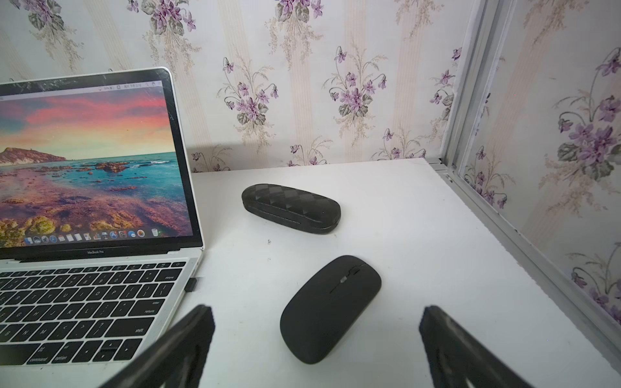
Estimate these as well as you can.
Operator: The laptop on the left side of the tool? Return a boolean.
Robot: true
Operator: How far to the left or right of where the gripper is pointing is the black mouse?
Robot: right: 7 mm
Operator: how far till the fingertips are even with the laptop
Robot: 169 mm
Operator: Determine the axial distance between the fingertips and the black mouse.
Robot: 69 mm
